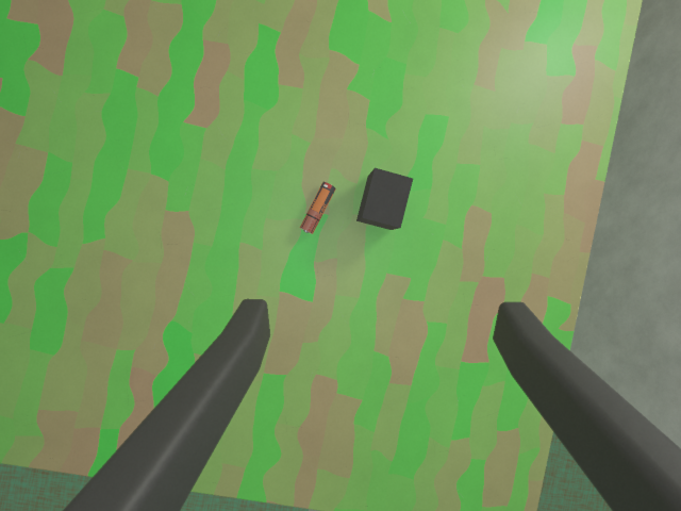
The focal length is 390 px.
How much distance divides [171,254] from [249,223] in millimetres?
79

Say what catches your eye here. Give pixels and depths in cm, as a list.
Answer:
- block (384, 199): 35.0 cm
- battery (317, 208): 37.2 cm

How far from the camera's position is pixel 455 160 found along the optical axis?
397 millimetres

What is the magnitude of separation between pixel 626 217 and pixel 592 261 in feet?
0.351

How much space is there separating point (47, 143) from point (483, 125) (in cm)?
41.9

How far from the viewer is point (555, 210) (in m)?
0.407

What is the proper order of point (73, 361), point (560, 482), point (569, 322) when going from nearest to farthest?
point (73, 361)
point (569, 322)
point (560, 482)

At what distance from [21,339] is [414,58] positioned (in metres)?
0.462

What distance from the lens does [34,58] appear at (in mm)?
362

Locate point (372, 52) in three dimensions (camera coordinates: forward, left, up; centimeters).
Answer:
(38.8, -3.2, 20.0)

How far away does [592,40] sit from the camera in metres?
0.407

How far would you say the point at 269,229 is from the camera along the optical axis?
383mm

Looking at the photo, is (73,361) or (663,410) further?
(663,410)

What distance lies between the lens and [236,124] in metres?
0.378

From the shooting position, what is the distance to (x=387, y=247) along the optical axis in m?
0.393

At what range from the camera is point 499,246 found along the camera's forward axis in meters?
0.403

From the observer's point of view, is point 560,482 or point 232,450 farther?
point 560,482

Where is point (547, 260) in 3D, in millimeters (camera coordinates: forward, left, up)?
(407, -215, -5)
